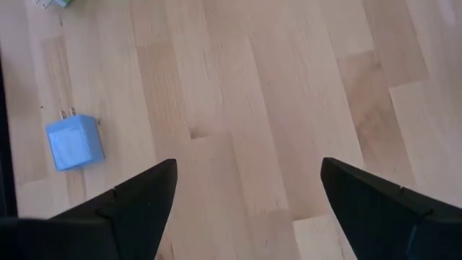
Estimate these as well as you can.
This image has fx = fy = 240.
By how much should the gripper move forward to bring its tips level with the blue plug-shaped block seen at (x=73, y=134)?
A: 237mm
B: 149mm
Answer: B
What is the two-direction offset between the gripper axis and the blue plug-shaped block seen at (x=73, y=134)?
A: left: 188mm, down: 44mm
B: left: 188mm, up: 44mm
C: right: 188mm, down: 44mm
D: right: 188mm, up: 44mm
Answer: A
